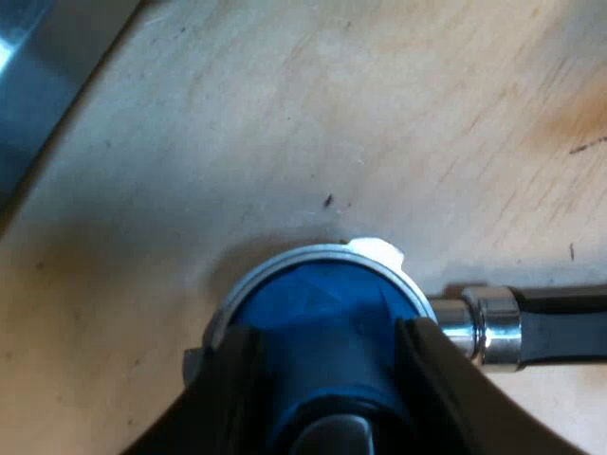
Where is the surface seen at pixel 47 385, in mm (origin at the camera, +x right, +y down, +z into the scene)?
(-76, 42, 169)

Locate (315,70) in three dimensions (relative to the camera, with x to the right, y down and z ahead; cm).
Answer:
(0.1, -5.5, 18.6)

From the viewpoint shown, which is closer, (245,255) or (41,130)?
(41,130)

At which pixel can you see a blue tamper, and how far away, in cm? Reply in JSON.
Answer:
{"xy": [322, 314], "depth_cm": 12.8}

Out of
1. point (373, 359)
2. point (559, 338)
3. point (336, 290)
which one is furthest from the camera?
point (559, 338)

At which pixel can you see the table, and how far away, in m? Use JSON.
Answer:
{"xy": [332, 114], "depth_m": 0.187}

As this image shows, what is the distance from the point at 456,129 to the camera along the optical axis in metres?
0.193

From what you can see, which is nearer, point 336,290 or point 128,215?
point 336,290

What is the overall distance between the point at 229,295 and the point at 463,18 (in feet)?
0.415

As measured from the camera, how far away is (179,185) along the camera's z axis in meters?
0.178

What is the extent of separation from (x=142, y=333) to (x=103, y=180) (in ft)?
0.156

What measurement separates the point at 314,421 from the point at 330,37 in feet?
0.455

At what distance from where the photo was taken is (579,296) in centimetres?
17.3

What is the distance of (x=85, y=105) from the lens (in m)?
0.174

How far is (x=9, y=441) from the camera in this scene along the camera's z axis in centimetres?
16.6

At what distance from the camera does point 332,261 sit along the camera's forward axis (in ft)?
0.460

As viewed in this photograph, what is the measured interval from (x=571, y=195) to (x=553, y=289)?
0.131 feet

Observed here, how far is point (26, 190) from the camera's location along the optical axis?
0.170 m

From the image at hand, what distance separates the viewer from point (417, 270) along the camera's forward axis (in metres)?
0.188
